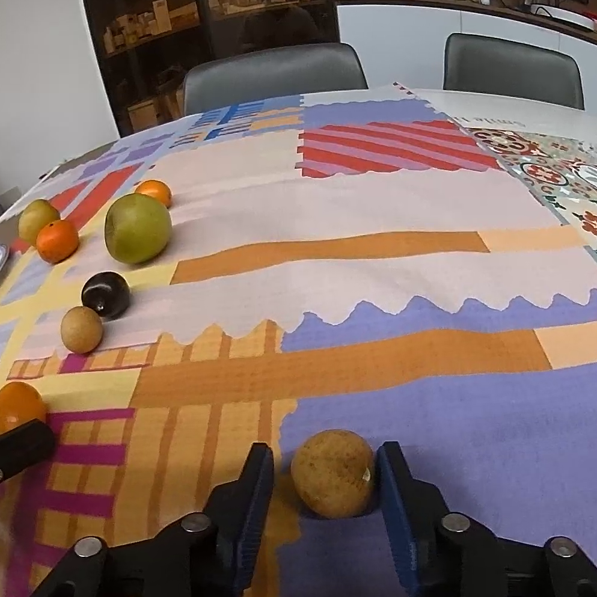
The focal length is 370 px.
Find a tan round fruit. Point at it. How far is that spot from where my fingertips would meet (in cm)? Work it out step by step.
Where the fingertips would meet: at (327, 456), depth ≈ 12.9 cm
Tan round fruit: at (332, 472), depth ≈ 10.5 cm
Forward = object depth − fingertip depth = 10.5 − 12.9 = -2.4 cm
Right of the fingertips ≈ 0.1 cm
Down from the fingertips ≈ -0.2 cm
Straight-line distance = √(forward² + right² + down²) = √((-2.4)² + 0.1² + (-0.2)²) = 2.4 cm
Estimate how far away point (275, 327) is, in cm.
17.6
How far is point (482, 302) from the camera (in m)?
0.17
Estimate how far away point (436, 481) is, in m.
0.12
